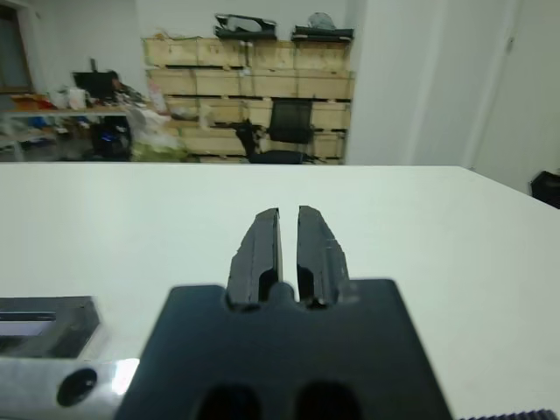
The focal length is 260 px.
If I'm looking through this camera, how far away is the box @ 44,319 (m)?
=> 0.170 metres
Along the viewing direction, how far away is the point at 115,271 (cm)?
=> 26.1 centimetres
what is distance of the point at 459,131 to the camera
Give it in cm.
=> 247.3 centimetres
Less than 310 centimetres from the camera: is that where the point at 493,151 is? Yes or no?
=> yes
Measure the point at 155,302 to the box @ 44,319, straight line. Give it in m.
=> 0.073 metres
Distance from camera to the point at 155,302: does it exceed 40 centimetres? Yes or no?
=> no
